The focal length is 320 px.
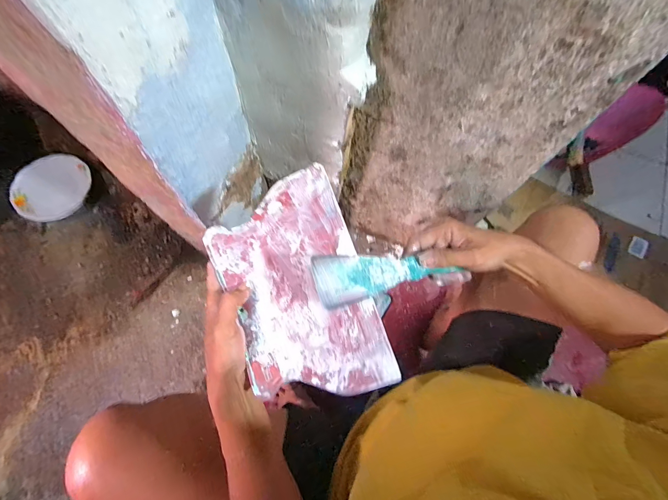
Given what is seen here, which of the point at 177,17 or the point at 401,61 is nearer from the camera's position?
the point at 177,17

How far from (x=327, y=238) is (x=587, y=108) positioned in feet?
1.126

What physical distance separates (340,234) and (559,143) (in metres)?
0.341

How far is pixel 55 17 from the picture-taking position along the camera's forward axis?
0.754 ft

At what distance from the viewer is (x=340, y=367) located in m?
0.291

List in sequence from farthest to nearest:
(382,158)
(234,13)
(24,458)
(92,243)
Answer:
(92,243), (24,458), (382,158), (234,13)

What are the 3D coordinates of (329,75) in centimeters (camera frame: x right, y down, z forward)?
(-0.6, -22.2, 40.7)

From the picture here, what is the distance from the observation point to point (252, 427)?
0.343m

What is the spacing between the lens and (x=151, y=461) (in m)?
0.400

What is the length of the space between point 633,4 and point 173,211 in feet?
2.079

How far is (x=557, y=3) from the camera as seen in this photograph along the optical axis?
0.976 ft

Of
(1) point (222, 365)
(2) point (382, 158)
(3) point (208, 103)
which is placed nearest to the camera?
(1) point (222, 365)

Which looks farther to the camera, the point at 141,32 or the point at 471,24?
the point at 471,24

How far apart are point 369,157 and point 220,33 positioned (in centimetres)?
30.4

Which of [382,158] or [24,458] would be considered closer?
[382,158]

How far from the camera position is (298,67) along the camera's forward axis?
411mm

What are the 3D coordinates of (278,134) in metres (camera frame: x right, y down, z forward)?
(-0.096, -0.200, 0.555)

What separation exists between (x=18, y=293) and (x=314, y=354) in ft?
3.309

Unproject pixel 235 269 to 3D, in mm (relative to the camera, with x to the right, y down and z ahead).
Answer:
(-103, 20, 337)

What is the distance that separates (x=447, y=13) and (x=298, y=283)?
32.3 cm

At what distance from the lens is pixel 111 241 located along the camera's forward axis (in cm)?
93.1

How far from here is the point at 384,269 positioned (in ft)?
1.039

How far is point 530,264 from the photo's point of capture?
36.9cm
